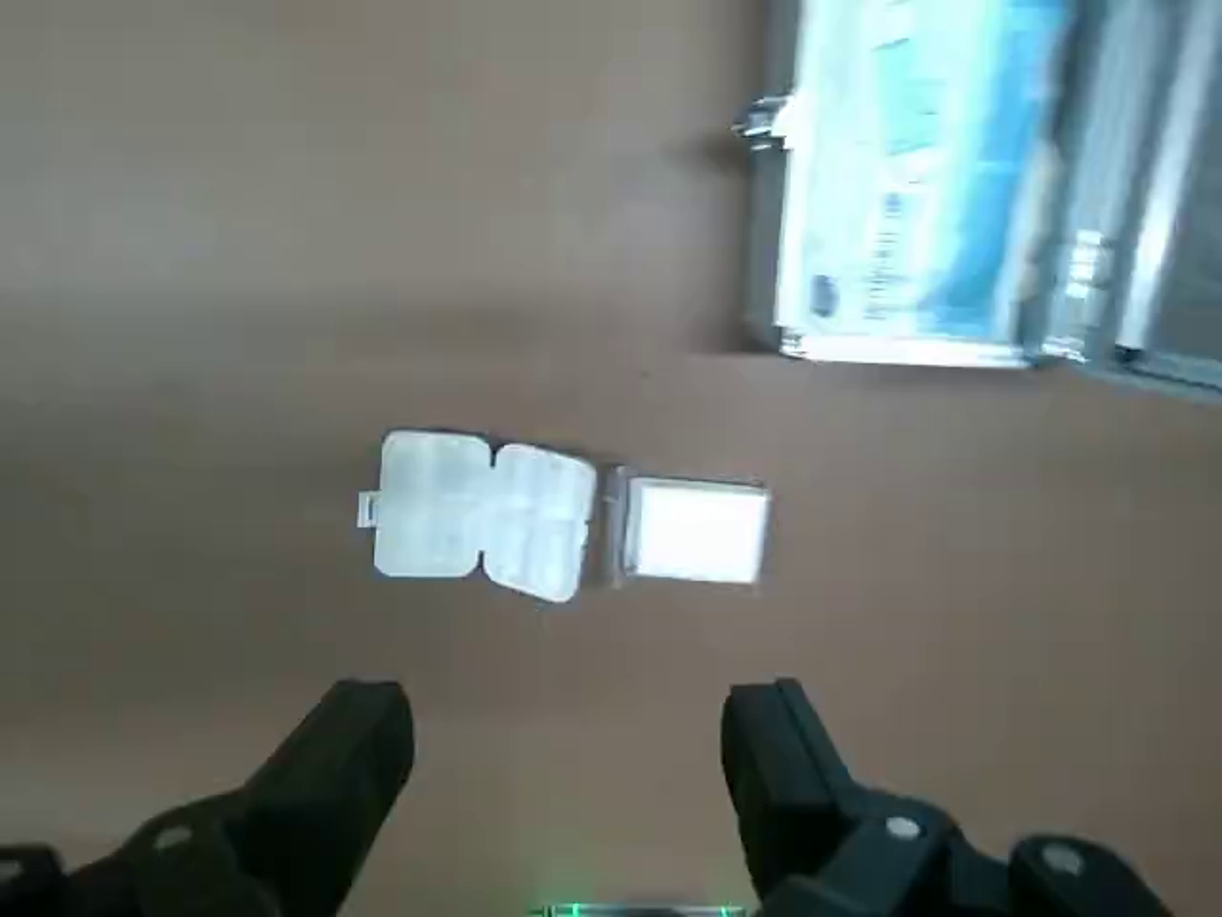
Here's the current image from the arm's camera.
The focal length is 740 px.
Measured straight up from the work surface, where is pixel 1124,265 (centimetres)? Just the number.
12.3
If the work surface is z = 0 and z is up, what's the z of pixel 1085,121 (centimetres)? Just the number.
10.2
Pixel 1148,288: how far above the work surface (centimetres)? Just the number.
13.0
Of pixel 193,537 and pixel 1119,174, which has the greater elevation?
pixel 1119,174
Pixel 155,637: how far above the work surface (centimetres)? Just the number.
0.0
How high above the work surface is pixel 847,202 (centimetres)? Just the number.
8.4
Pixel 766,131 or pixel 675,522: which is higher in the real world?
pixel 766,131
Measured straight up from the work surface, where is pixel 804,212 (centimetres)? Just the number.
9.8
